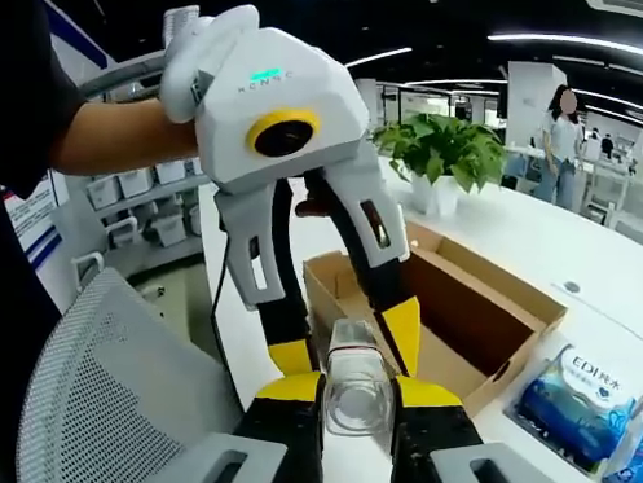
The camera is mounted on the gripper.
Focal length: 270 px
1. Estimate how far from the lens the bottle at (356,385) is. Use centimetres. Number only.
9.8
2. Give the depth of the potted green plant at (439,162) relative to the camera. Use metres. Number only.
0.594
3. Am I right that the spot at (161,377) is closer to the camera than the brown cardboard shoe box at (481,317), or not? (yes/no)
yes
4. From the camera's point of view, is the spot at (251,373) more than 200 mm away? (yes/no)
yes
